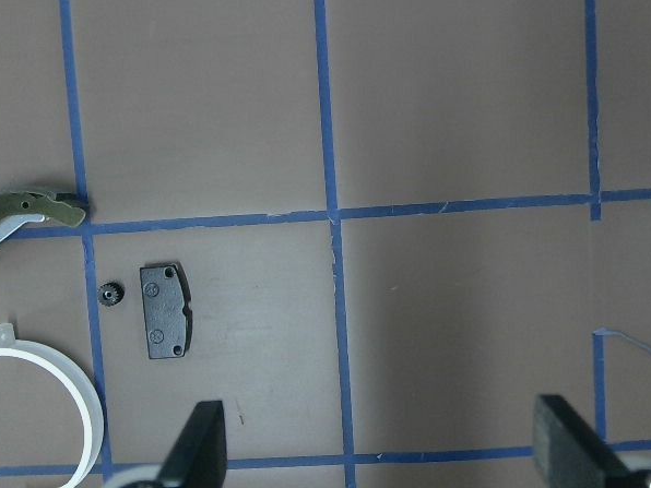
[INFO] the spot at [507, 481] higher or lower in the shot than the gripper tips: lower
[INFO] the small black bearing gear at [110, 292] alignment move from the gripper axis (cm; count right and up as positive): (-23, -4)
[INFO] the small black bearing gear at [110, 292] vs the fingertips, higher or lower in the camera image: higher
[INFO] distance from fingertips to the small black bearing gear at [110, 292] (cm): 39
